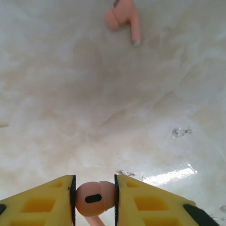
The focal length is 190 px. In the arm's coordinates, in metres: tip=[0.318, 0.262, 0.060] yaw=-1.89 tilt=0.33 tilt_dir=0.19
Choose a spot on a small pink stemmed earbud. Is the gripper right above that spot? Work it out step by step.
Small pink stemmed earbud: at (93, 199)
Spot straight below the gripper: (95, 184)
Offset right in the picture ≈ 0.000 m
Offset up in the picture ≈ -0.001 m
Picture right, in the arm's axes = (cos(yaw), sin(yaw)) = (cos(-1.89), sin(-1.89)) = (-0.314, -0.949)
Picture up, in the arm's axes = (-sin(yaw), cos(yaw)) = (0.949, -0.314)
Move = offset right · picture right + offset up · picture up = 0.000 · (-0.314, -0.949) + (-0.001) · (0.949, -0.314) = (-0.001, 0.000) m
Target = tip + move = (0.318, 0.262) + (-0.001, 0.000) = (0.317, 0.262) m
Distance to move = √((-0.001)² + 0.000²) = 0.001 m
Lined up (within 0.02 m)? 0.001 < 0.02, so yes
